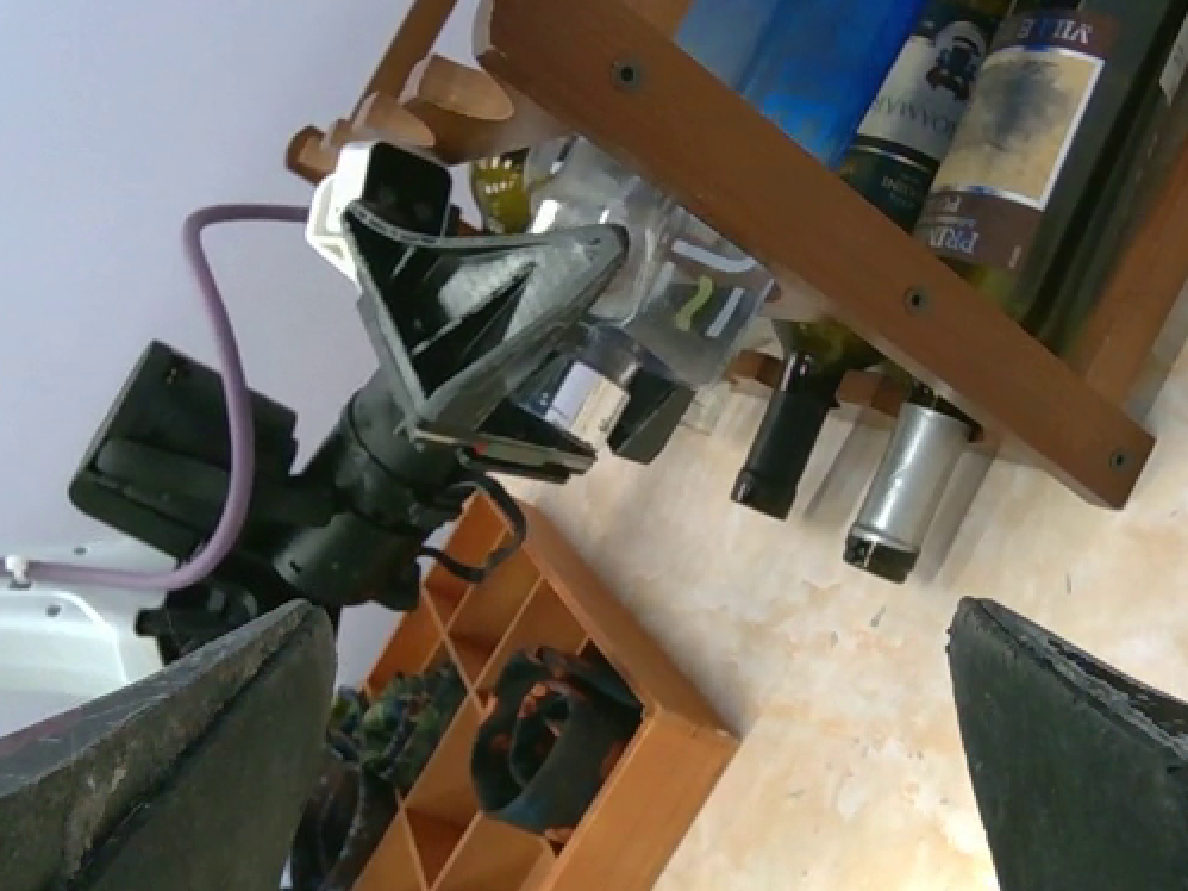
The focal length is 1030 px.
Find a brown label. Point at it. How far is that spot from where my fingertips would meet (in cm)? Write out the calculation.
Where the fingertips would meet: pixel (642, 621), depth ≈ 14.9 cm
Brown label: pixel (1043, 67), depth ≈ 38.0 cm
Forward = object depth − fingertip depth = 38.0 − 14.9 = 23.1 cm
Right of the fingertips ≈ 14.3 cm
Down from the fingertips ≈ -17.3 cm
Total distance = √(forward² + right² + down²) = √(23.1² + 14.3² + (-17.3)²) = 32.2 cm
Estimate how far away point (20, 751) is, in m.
0.09
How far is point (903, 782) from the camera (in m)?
0.39
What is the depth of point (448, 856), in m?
0.59
